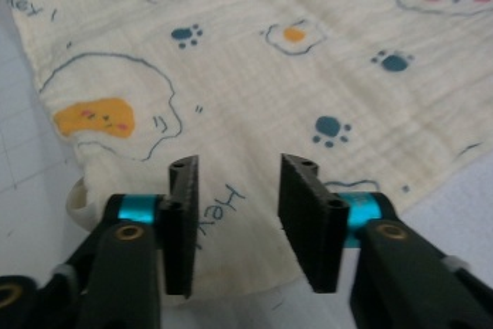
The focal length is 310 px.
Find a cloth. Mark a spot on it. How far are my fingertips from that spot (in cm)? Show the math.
Where the fingertips would meet: pixel (232, 187), depth ≈ 11.2 cm
Cloth: pixel (247, 78), depth ≈ 15.3 cm
Forward = object depth - fingertip depth = 15.3 - 11.2 = 4.1 cm
Right of the fingertips ≈ 1.1 cm
Down from the fingertips ≈ -5.2 cm
Total distance = sqrt(forward^2 + right^2 + down^2) = sqrt(4.1^2 + 1.1^2 + (-5.2)^2) = 6.7 cm
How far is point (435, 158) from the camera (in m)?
0.127
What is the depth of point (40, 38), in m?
0.178
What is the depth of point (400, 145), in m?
0.131
